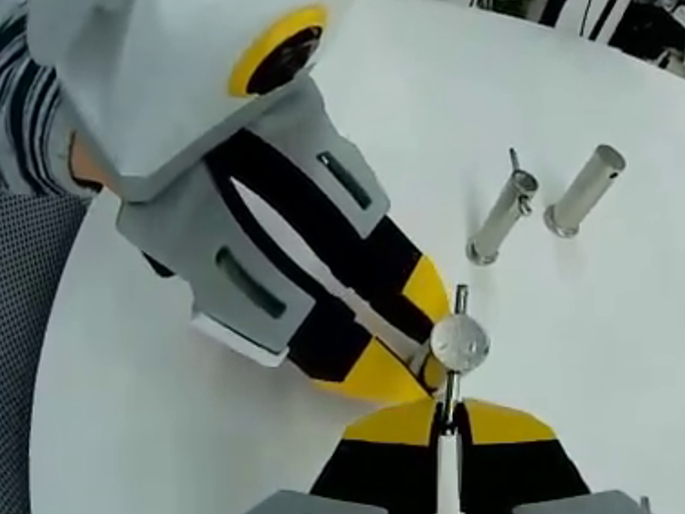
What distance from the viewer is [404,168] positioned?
236 mm

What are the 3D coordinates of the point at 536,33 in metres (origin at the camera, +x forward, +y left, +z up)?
(0.365, -0.224, 0.274)

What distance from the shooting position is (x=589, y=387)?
0.16 meters

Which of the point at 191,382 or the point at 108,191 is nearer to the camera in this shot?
the point at 191,382

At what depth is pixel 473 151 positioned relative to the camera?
0.808ft

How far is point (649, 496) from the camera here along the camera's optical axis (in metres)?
0.13

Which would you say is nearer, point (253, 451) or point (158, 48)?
point (158, 48)

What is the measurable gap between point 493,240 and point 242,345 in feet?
0.44

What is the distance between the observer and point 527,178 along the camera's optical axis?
0.15 m

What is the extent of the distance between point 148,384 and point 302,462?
83 millimetres

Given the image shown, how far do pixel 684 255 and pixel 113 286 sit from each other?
15.25 inches

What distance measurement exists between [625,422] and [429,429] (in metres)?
0.15

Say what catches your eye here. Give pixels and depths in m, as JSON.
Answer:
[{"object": "cotter pin", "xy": [451, 402], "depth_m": 0.113}]

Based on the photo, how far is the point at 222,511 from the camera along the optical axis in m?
0.14

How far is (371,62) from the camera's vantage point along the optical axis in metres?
0.30

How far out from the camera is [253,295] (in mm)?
111

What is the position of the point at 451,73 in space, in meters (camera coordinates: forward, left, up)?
(0.296, -0.089, 0.159)

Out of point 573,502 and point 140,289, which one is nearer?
point 573,502
